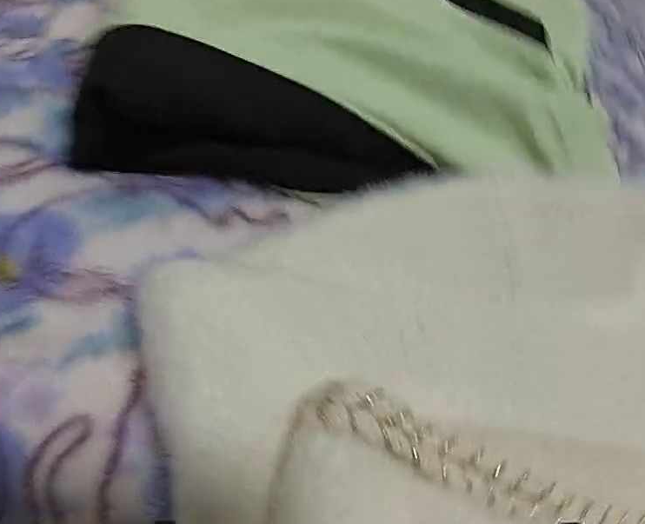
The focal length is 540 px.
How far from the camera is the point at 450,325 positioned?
0.582ft

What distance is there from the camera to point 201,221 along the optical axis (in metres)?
0.210

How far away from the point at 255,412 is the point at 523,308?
111mm

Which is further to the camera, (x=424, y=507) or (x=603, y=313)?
(x=603, y=313)

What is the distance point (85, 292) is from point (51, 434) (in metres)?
0.053

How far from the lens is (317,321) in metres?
0.164

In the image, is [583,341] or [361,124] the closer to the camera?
[583,341]

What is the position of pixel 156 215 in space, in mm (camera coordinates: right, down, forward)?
(-65, -21, 206)

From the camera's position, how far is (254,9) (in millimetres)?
248

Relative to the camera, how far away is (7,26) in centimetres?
26.3

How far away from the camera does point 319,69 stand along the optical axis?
9.22 inches

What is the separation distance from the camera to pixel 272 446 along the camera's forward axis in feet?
0.445

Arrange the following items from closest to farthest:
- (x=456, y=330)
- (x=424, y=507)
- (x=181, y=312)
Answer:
(x=424, y=507) < (x=181, y=312) < (x=456, y=330)

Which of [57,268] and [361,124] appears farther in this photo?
[361,124]

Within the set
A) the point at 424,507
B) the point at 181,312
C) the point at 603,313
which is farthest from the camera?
the point at 603,313

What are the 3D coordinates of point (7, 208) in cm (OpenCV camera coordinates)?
(-12.5, -2.8, 18.8)

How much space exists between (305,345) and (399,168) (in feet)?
0.338

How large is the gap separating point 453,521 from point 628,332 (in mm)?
132

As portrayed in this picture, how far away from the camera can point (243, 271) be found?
16.8cm

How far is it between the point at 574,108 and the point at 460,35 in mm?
93

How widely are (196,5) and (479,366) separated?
0.207 m

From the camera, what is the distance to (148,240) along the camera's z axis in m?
0.197

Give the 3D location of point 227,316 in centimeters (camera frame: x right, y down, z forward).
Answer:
(-2.8, 1.6, 15.6)
